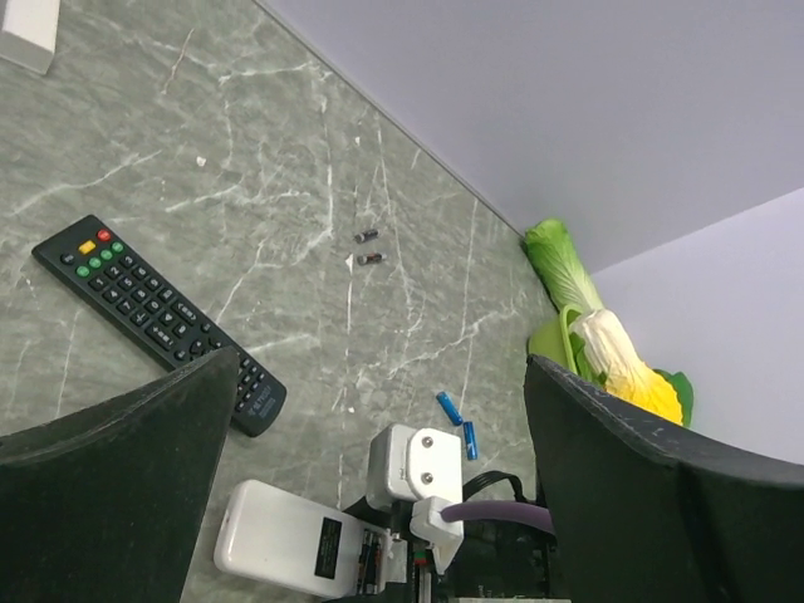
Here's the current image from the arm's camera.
Depth of the black remote at (88, 256) from the viewer?
1: 44 mm
2: 85 mm
3: 311 mm
4: 162 mm
3
Looking at the image, how far left or right of the fingertips is the black remote at (88, 256)?
1: 195 mm to the left
2: 195 mm to the right
1
